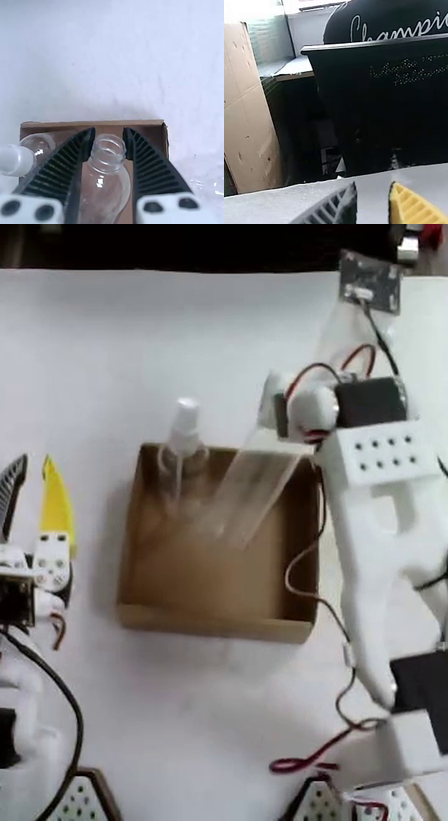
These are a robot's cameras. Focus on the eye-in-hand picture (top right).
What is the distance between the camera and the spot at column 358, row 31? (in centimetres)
The depth is 77 cm.
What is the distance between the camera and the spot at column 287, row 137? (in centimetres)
The depth is 152 cm.
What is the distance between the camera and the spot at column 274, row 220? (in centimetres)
The depth is 44 cm.
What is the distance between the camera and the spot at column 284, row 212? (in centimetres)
The depth is 45 cm.
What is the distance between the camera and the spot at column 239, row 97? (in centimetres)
The depth is 113 cm.
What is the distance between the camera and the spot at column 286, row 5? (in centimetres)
The depth is 178 cm.
